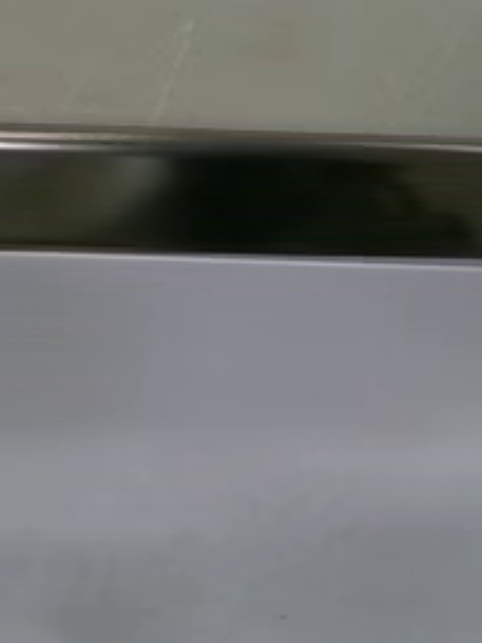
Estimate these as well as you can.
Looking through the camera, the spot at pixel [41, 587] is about 140 millimetres away.
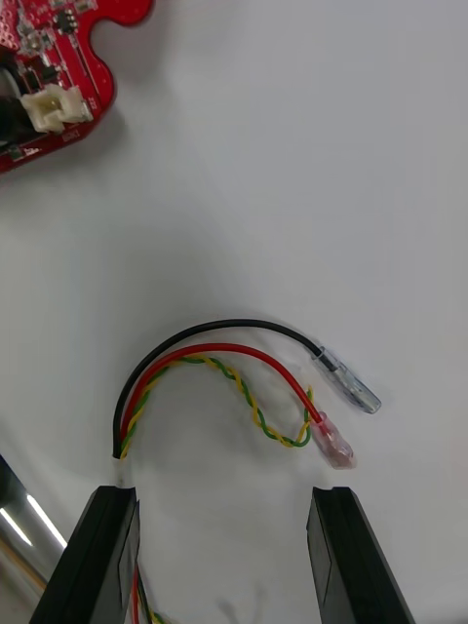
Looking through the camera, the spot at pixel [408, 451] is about 116 millimetres away.
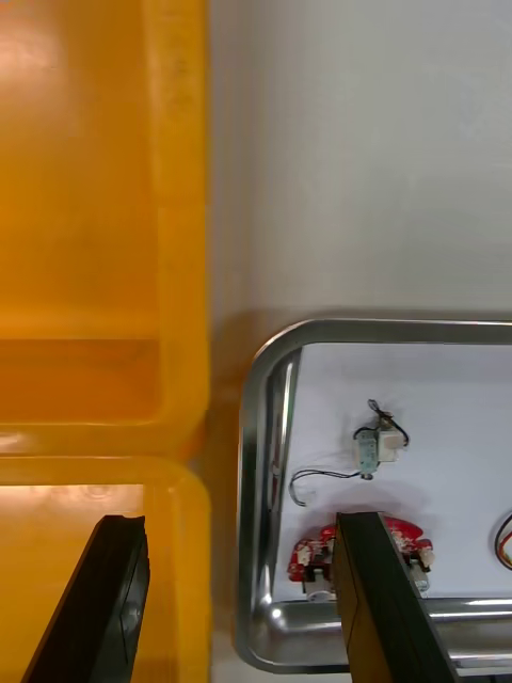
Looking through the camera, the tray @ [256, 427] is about 205 millimetres away.
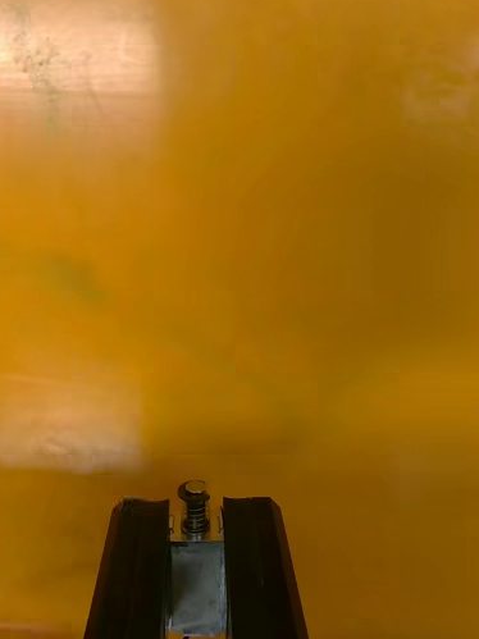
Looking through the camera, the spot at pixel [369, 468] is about 121 millimetres away.
